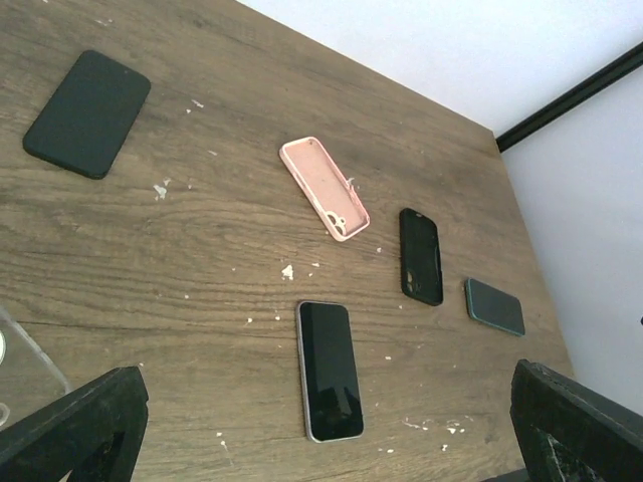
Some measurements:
From the camera's point of view, which is nearer: the surface at (x=414, y=370) or the surface at (x=536, y=140)?
the surface at (x=414, y=370)
depth from camera for the surface at (x=381, y=217)
Answer in cm.
around 59.7 cm
please estimate depth for the surface at (x=59, y=322)
Answer in cm.
around 31.4 cm
In terms of distance from the camera, does the surface at (x=546, y=455) exceed the surface at (x=57, y=224)? Reply YES or NO.
NO
